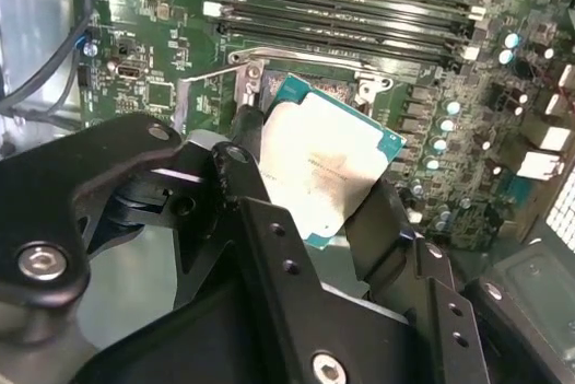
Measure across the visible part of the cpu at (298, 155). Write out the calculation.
Physical size ≈ 4.1 cm
Opposite edges: (262, 133), (365, 196)
Apparent size = sqrt((365 - 262)^2 + (196 - 133)^2) = 121 px
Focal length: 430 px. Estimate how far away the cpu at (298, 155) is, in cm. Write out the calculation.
Distance from the camera = focal length * physical size / apparent size = 430 * 4.1 / 121 = 14.6 cm
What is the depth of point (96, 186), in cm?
8.1
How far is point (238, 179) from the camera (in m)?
0.101
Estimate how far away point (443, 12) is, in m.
0.249
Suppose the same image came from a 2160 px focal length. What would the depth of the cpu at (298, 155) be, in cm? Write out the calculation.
Distance from the camera = focal length * physical size / apparent size = 2160 * 4.1 / 121 = 73.2 cm
